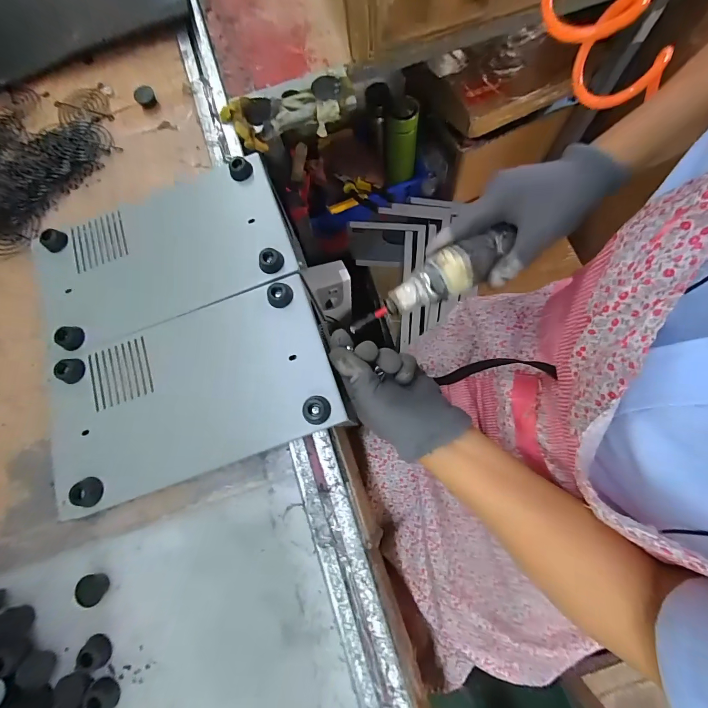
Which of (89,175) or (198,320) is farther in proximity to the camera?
(89,175)

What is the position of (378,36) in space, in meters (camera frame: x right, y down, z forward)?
(0.029, -0.362, 0.404)

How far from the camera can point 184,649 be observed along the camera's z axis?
294mm

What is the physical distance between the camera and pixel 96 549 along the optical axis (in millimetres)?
321

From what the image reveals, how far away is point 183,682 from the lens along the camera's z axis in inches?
11.40

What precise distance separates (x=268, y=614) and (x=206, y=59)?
2.038 ft

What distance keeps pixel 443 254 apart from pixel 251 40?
1.336 ft

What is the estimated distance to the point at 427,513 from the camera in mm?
366

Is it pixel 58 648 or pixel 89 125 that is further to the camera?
pixel 89 125

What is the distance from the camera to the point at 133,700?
290mm

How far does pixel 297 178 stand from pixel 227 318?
351 millimetres

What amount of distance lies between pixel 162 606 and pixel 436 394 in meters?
0.303

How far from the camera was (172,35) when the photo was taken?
452 mm

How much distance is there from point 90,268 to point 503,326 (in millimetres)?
445

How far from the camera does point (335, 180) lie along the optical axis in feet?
2.582

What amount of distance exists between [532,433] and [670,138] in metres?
0.258

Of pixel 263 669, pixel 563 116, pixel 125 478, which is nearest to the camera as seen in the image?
pixel 263 669

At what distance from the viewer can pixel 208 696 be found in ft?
0.925

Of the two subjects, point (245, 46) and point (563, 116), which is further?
point (563, 116)

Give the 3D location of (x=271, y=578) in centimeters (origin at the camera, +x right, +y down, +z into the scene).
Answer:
(-7.1, 19.3, 30.2)

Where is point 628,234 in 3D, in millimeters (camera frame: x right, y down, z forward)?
(160, -69, 203)

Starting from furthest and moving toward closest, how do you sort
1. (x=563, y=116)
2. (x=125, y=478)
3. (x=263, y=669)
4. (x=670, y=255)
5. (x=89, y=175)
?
(x=563, y=116), (x=89, y=175), (x=125, y=478), (x=263, y=669), (x=670, y=255)

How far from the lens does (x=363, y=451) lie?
0.409m
